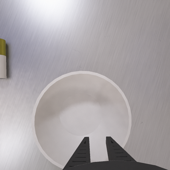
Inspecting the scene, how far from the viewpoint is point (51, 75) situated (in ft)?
0.61

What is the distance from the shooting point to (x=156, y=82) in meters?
0.20

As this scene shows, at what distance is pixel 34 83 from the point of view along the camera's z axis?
0.18 m

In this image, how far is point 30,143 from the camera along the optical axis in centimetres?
18.0

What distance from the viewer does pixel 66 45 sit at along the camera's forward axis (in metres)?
0.19

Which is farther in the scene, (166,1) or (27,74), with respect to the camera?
(166,1)

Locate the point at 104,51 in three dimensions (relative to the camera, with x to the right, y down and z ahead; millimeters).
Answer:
(28, -48, 193)

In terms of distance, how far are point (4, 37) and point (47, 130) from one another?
0.444ft

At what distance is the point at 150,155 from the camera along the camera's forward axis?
0.20 metres

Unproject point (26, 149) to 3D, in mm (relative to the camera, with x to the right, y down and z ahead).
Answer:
(-77, 85, 179)

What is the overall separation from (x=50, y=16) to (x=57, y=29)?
2.0 centimetres

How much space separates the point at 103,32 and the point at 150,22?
0.07 meters

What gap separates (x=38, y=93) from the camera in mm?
183

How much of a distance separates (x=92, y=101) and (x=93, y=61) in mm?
55

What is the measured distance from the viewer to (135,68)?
0.20m

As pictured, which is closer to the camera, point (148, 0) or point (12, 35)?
point (12, 35)

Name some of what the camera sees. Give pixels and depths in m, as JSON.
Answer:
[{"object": "bowl", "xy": [80, 116], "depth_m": 0.183}]
